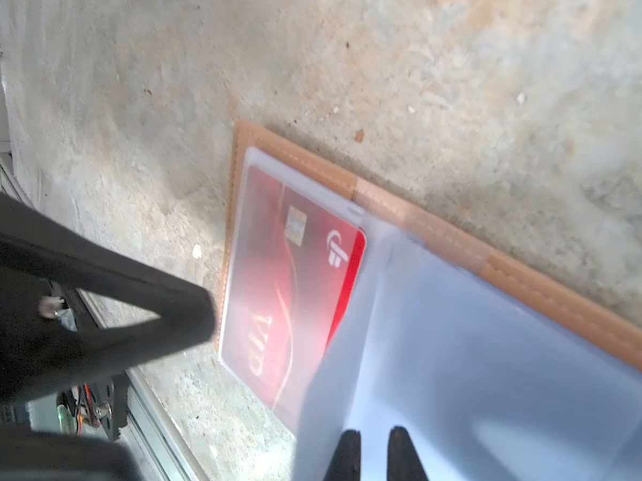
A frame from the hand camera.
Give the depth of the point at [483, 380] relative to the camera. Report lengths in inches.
3.5 in

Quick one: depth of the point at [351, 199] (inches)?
4.5 in

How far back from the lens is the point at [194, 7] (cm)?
16.3 cm

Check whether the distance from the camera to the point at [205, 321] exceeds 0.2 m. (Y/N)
N

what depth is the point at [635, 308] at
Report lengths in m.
0.065 m

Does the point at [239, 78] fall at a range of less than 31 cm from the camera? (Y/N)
Y

